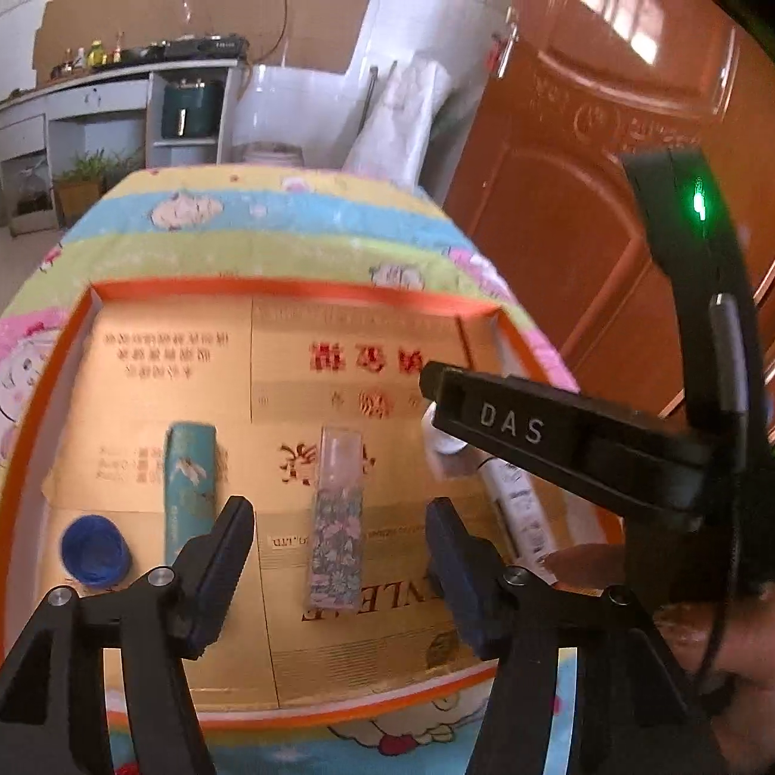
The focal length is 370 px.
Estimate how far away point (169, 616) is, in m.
0.064
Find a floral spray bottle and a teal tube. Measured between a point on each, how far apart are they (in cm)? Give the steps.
Floral spray bottle: at (337, 519), depth ≈ 14.1 cm
Teal tube: at (189, 477), depth ≈ 14.4 cm
Offset across the image ≈ 6.4 cm
Depth offset = 14.4 − 14.1 = 0.3 cm
Distance = √(offset across the image² + depth offset²) = √(6.4² + 0.3²) = 6.4 cm
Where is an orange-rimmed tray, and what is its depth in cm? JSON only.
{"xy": [290, 291], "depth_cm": 22.6}
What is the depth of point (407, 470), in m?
0.185
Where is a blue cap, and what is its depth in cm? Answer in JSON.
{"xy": [96, 552], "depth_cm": 11.5}
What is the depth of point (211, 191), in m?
0.382
